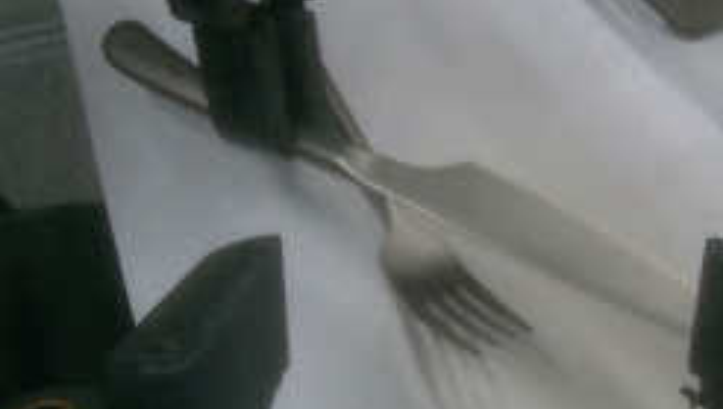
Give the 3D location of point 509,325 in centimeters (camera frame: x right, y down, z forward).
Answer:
(4.6, 3.7, 19.0)

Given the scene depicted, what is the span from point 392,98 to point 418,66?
0.022 metres

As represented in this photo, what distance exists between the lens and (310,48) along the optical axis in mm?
196

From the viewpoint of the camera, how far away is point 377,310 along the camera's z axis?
0.194m

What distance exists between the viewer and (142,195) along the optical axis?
0.220 m

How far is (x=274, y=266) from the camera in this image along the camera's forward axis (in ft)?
0.316

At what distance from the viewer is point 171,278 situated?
0.200 metres

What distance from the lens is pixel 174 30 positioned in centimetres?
26.9

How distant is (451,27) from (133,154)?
13.8 centimetres

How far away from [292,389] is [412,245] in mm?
59

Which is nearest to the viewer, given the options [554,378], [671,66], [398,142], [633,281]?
[554,378]

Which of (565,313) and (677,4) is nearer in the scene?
(565,313)

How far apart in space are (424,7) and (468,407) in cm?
17.9

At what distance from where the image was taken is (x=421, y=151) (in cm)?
23.3

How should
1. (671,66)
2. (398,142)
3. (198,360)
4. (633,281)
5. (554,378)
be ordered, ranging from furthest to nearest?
(671,66) > (398,142) > (633,281) > (554,378) > (198,360)

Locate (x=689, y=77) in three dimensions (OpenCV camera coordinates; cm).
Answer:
(13.9, -5.4, 26.0)

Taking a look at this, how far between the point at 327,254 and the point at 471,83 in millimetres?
97

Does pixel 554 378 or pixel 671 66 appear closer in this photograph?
pixel 554 378

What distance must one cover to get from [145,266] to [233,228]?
29mm

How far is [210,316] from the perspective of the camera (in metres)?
0.077

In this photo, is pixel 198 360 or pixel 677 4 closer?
pixel 198 360

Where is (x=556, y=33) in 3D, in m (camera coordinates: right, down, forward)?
(0.086, -0.074, 0.275)

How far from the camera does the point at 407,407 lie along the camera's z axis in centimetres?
17.5
